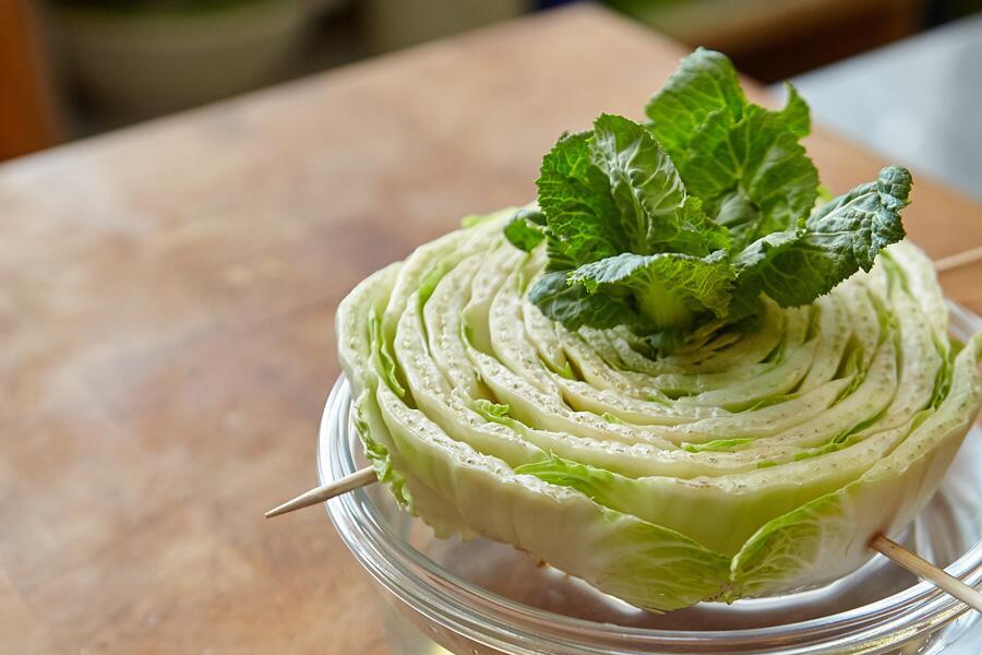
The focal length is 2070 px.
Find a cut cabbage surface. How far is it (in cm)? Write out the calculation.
Pixel: (661, 424)
Edges: (360, 402), (963, 436)
Size in pixels = sqrt((963 - 360)^2 + (436 - 402)^2) = 604 px
True size: about 11.8 cm
Depth = focal length * true size / size in pixels = 2070 * 11.8 / 604 = 40.4 cm
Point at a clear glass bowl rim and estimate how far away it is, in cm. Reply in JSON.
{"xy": [704, 643], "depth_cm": 38.1}
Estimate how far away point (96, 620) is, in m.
0.465
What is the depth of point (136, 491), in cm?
50.5
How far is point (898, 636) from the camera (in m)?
0.389
